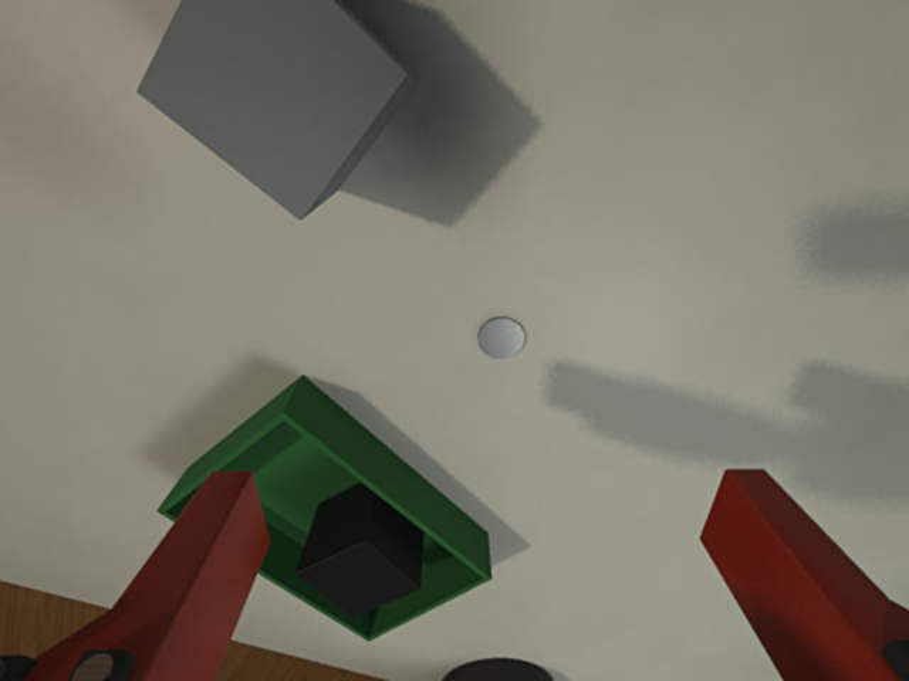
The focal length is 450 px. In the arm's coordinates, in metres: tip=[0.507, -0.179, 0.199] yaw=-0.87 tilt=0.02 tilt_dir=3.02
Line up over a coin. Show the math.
Coin: at (500, 338)
Where the gripper would land: (472, 314)
Offset right in the picture ≈ 0.013 m
Offset up in the picture ≈ -0.011 m
Picture right, in the arm's axes = (cos(yaw), sin(yaw)) = (cos(-0.87), sin(-0.87)) = (0.645, -0.764)
Picture up, in the arm's axes = (-sin(yaw), cos(yaw)) = (0.764, 0.645)
Move = offset right × picture right + offset up × picture up = 0.013 × (0.645, -0.764) + (-0.011) × (0.764, 0.645) = (0.000, -0.017) m
New position = tip + move = (0.507, -0.179) + (0.000, -0.017) = (0.507, -0.196) m
Distance to move = √(0.000² + (-0.017)²) = 0.017 m
Lined up before the move (within 0.02 m)? 0.017 < 0.02, so yes
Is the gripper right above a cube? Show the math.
Cube: at (361, 552)
Where the gripper would land: (472, 314)
Offset right in the picture ≈ -0.049 m
Offset up in the picture ≈ -0.099 m
Picture right, in the arm's axes = (cos(yaw), sin(yaw)) = (cos(-0.87), sin(-0.87)) = (0.645, -0.764)
Picture up, in the arm's axes = (-sin(yaw), cos(yaw)) = (0.764, 0.645)
Move = offset right × picture right + offset up × picture up = -0.049 × (0.645, -0.764) + (-0.099) × (0.764, 0.645) = (-0.107, -0.026) m
New position = tip + move = (0.507, -0.179) + (-0.107, -0.026) = (0.400, -0.205) m
Distance to move = √((-0.107)² + (-0.026)²) = 0.110 m
Lined up (within 0.02 m)? 0.110 ≥ 0.02, so no
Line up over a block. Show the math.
Block: at (279, 91)
Where the gripper would land: (472, 314)
Offset right in the picture ≈ -0.053 m
Offset up in the picture ≈ 0.086 m
Picture right, in the arm's axes = (cos(yaw), sin(yaw)) = (cos(-0.87), sin(-0.87)) = (0.645, -0.764)
Picture up, in the arm's axes = (-sin(yaw), cos(yaw)) = (0.764, 0.645)
Move = offset right × picture right + offset up × picture up = -0.053 × (0.645, -0.764) + 0.086 × (0.764, 0.645) = (0.032, 0.096) m
New position = tip + move = (0.507, -0.179) + (0.032, 0.096) = (0.539, -0.083) m
Distance to move = √(0.032² + 0.096²) = 0.101 m
Lined up before the move (within 0.02 m)? 0.101 ≥ 0.02, so no
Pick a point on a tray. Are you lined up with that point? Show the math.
Tray: at (317, 480)
Where the gripper would land: (472, 314)
Offset right in the picture ≈ -0.080 m
Offset up in the picture ≈ -0.097 m
Picture right, in the arm's axes = (cos(yaw), sin(yaw)) = (cos(-0.87), sin(-0.87)) = (0.645, -0.764)
Picture up, in the arm's axes = (-sin(yaw), cos(yaw)) = (0.764, 0.645)
Move = offset right × picture right + offset up × picture up = -0.080 × (0.645, -0.764) + (-0.097) × (0.764, 0.645) = (-0.126, -0.001) m
New position = tip + move = (0.507, -0.179) + (-0.126, -0.001) = (0.381, -0.180) m
Distance to move = √((-0.126)² + (-0.001)²) = 0.126 m
Lined up (within 0.02 m)? 0.126 ≥ 0.02, so no
